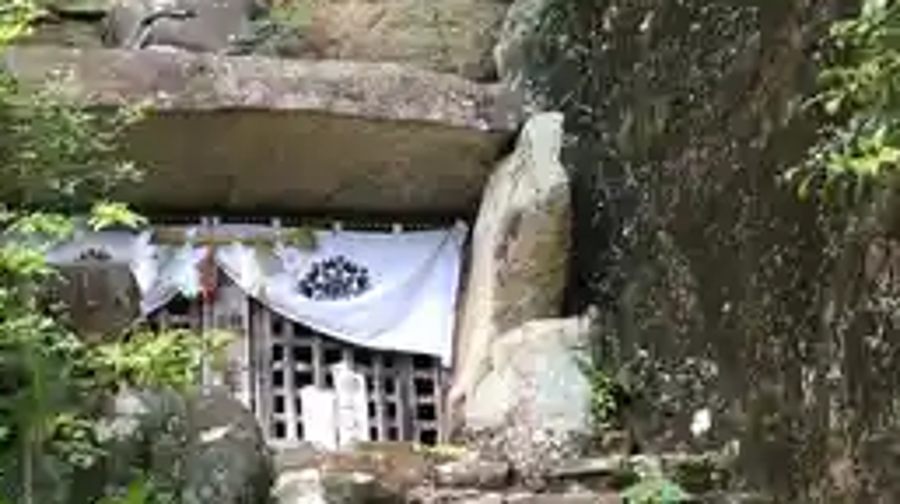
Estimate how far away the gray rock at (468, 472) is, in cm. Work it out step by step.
Opposite edges: (434, 471), (511, 471)
Actual size ~ 31.6 cm
Size in the image = 511 - 434 = 77 px
Focal length ~ 1440 px
Depth = focal length * actual size / size in the image = 1440 * 31.6 / 77 = 591.0 cm
